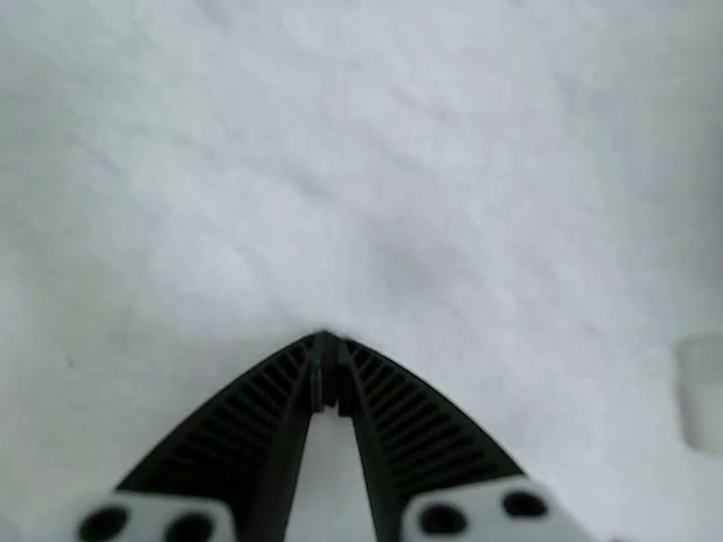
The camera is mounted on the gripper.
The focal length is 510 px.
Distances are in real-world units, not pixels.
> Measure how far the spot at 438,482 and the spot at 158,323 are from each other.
Roughly 0.082 m.
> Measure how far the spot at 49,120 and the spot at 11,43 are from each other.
Roughly 0.018 m.
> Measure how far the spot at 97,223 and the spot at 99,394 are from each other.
Roughly 0.047 m.
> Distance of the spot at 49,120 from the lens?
Roughly 0.119 m.
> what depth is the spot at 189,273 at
Roughly 0.128 m.
